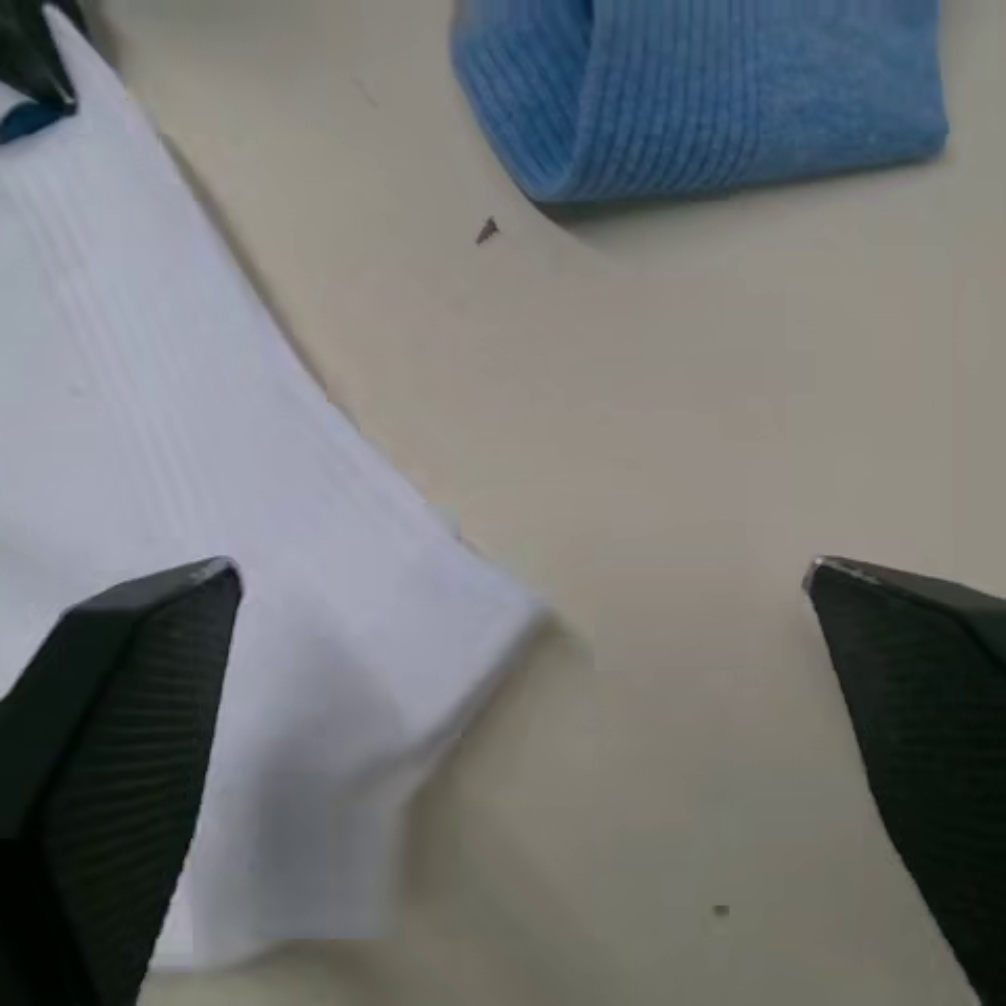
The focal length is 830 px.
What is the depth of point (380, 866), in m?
0.122
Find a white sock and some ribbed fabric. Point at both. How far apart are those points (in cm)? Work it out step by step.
White sock: at (99, 413), depth: about 15.7 cm
Ribbed fabric: at (602, 99), depth: about 15.5 cm
Difference across the image: about 11.3 cm
Depth difference = 15.7 - 15.5 = 0.2 cm
Distance = sqrt(difference across the image^2 + depth difference^2) = sqrt(11.3^2 + 0.2^2) = 11.3 cm
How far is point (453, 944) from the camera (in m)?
0.119
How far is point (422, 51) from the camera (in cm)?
19.1
